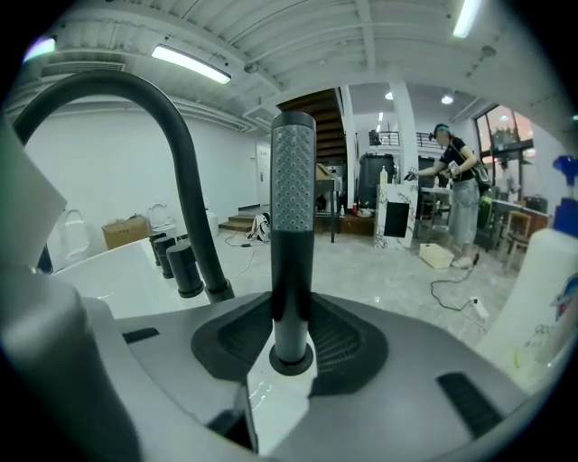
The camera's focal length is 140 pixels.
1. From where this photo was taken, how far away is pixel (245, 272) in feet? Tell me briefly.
4.1ft, roughly.
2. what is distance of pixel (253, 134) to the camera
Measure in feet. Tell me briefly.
The camera is 11.7ft from pixel (253, 134).
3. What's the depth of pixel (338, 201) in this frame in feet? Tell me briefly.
Looks like 7.0ft.
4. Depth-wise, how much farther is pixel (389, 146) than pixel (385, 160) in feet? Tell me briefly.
Estimated 12.0ft.
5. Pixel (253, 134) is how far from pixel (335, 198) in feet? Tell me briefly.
Close to 10.8ft.
